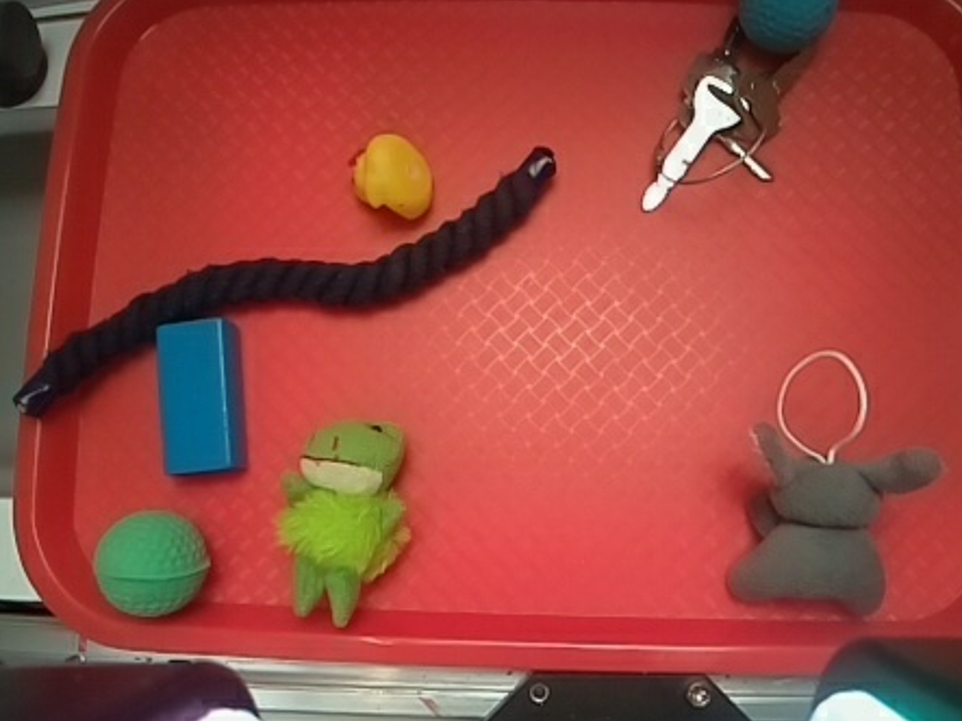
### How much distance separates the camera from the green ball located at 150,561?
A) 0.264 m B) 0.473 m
A

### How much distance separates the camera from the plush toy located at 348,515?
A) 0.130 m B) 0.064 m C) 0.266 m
C

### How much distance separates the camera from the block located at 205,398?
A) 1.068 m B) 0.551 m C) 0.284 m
C

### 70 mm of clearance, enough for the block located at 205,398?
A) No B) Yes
B

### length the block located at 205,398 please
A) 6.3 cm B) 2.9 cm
A

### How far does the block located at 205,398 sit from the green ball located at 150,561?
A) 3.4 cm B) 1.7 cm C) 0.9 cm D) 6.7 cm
D

